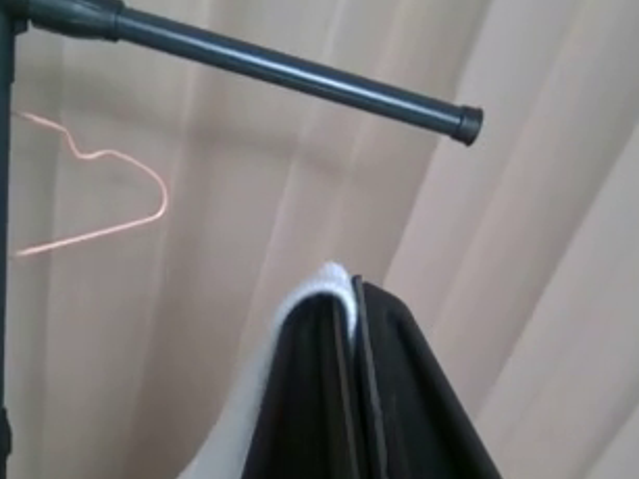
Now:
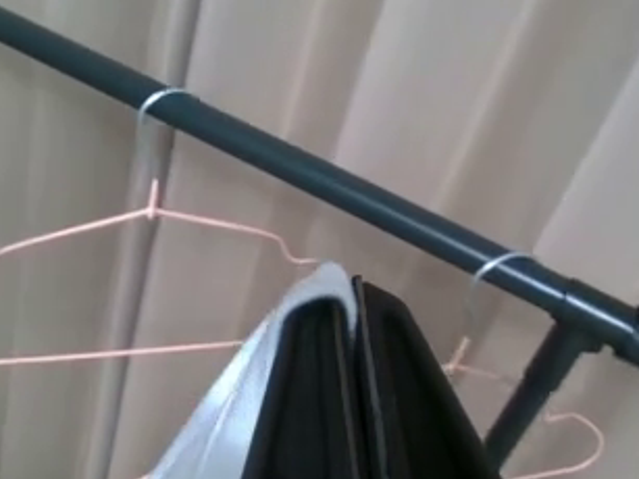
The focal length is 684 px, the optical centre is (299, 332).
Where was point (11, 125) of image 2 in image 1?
out of view
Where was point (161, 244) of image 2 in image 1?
out of view
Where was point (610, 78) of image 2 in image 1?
out of view
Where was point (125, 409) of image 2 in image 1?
out of view
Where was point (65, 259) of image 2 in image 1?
out of view
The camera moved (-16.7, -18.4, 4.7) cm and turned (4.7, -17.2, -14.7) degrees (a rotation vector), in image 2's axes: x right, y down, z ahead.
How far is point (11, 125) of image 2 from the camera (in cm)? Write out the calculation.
Match in image 1: out of view, so can't triangulate
Estimated depth ≈ 89.4 cm
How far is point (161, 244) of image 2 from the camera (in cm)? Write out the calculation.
Match in image 1: out of view, so can't triangulate
Estimated depth ≈ 82.3 cm
